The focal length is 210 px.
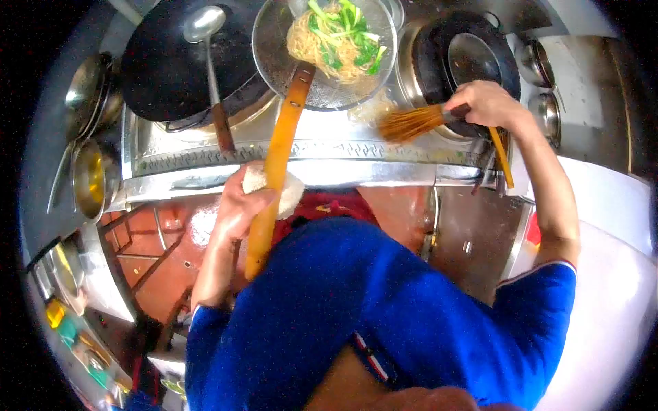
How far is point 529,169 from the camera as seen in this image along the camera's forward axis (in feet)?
0.799

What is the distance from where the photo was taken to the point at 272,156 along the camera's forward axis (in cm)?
30.3

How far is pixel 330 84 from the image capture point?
370mm

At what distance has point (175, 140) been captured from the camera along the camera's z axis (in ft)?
1.525

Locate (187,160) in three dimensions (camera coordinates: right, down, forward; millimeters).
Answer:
(-465, -149, 491)

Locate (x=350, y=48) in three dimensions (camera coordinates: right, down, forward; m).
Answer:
(0.013, -0.337, 0.344)

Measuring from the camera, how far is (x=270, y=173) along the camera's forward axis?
304mm

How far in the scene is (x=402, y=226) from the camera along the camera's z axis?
174.9 cm

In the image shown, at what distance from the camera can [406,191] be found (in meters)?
1.854

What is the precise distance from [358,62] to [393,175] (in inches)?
13.48

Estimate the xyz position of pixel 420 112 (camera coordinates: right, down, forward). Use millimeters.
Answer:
(182, -232, 440)

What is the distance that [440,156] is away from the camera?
2.282ft

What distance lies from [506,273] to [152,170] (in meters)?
1.688

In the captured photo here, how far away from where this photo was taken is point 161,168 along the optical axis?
0.463 metres

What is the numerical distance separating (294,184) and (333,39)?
306 millimetres

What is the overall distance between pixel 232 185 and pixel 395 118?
0.410 meters
